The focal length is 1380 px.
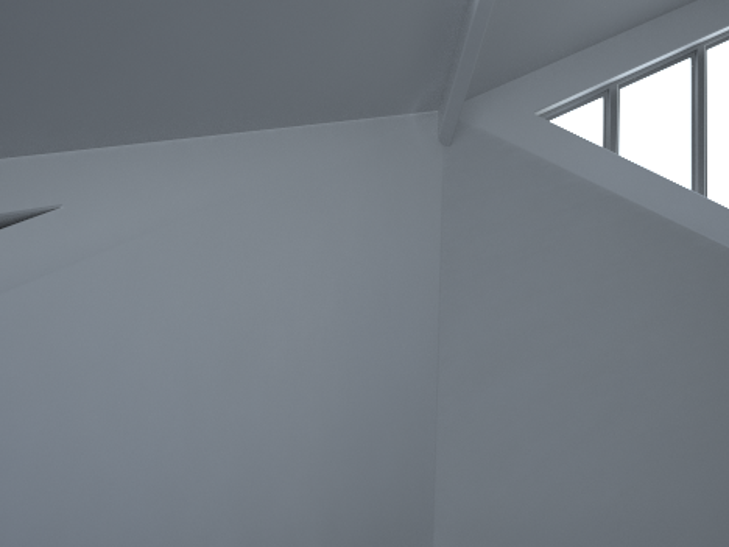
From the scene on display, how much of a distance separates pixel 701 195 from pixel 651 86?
178 centimetres

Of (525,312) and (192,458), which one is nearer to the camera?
(192,458)

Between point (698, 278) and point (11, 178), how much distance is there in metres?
9.30

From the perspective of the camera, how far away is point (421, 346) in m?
16.6

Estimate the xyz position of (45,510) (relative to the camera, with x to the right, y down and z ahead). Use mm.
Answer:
(-2670, 1993, 11812)

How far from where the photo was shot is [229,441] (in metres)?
13.7

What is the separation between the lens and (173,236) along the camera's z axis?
13.3m

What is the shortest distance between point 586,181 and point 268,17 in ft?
19.0

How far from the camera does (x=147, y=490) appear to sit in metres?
12.8

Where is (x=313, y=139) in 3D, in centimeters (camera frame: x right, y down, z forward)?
(-55, -147, 1522)

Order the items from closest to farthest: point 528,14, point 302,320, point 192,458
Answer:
point 192,458
point 302,320
point 528,14

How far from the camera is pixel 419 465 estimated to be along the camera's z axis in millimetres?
16361

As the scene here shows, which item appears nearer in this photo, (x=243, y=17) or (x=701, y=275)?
(x=243, y=17)

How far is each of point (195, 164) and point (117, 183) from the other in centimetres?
106

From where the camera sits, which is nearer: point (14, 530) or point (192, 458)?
point (14, 530)

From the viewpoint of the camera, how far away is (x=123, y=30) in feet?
39.3

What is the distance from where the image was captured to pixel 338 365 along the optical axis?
49.9 feet

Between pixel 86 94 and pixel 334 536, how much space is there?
5.58 m

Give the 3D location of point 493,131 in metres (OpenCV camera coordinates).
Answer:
(1.63, -1.79, 17.41)

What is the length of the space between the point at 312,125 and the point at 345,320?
2177mm

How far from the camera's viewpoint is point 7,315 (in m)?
11.6

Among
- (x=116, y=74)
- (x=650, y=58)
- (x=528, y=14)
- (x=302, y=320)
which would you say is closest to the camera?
(x=116, y=74)

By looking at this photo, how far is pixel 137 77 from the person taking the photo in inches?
494
